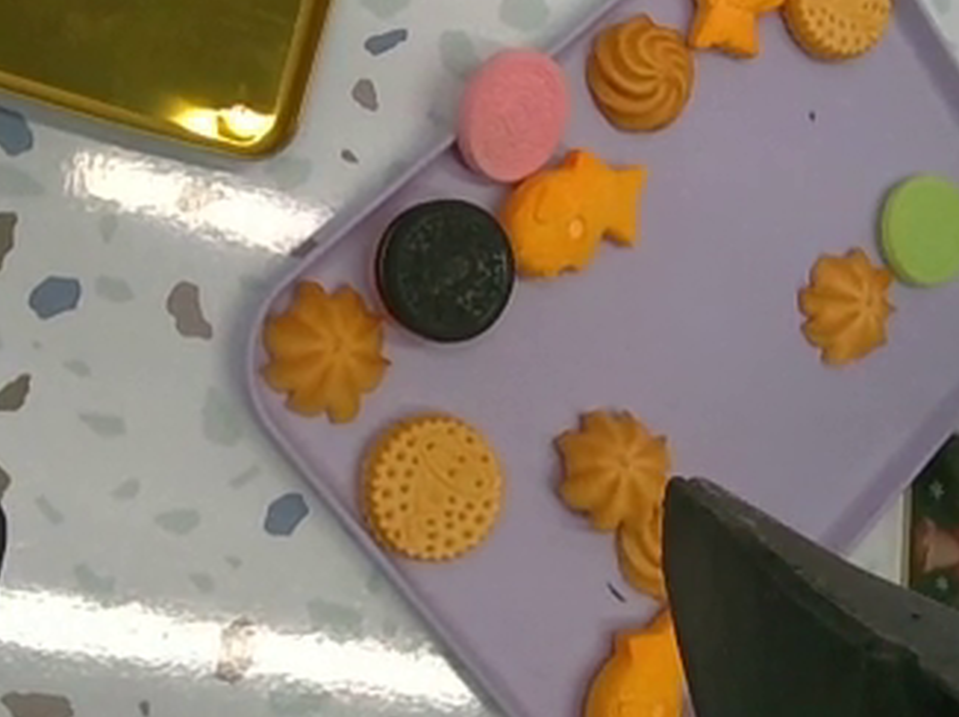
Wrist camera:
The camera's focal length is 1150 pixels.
How far left/right must the TCP travel to sit in line with the fish-shaped cookie at x=583, y=201? Reply in plain English. The left-right offset of the fish-shaped cookie at x=583, y=201 with respect to the end effector is 7.5 cm right.
Which is the shorter reach from the fingertips, the lilac tray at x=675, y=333 or the round orange cookie at x=836, y=10? Reply in plain English. Checking the lilac tray against the round orange cookie at x=836, y=10, the one nearer my gripper is the lilac tray.
How far does the arm still need to advance before the fingertips are even with the fish-shaped cookie at x=583, y=201? Reply in plain English. Only counting the approach direction, the fish-shaped cookie at x=583, y=201 is forward of the fingertip plane by 20.6 cm.
